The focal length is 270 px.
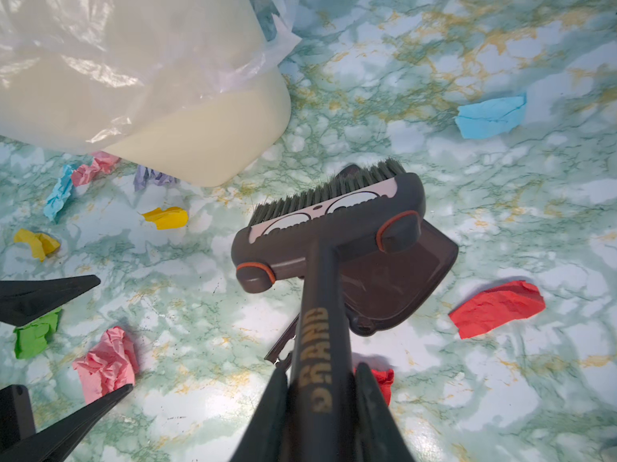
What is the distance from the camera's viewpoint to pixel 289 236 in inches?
6.92

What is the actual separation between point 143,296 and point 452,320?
16.29 inches

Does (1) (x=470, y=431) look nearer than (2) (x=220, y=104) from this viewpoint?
No

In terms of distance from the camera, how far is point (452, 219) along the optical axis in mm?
308

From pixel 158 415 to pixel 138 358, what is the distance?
0.076 meters

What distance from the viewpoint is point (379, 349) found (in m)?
0.311

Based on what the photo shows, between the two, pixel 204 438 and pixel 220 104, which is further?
pixel 204 438

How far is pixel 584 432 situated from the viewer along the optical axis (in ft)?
0.836

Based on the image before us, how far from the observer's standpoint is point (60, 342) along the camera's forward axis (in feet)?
1.415

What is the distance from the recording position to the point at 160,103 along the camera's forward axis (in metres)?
0.195

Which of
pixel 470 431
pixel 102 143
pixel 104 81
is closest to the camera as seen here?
pixel 104 81

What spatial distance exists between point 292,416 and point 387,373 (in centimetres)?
26.3

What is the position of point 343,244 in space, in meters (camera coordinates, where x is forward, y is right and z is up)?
(0.160, 0.022, -0.007)

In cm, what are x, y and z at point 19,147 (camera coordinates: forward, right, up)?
(51.0, -53.0, 14.4)

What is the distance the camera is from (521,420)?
26.9cm

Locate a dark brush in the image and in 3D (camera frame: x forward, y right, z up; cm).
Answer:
[330, 231], at (16.5, 1.4, 0.0)

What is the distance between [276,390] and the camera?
80 mm

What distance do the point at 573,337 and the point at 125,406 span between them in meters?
0.552
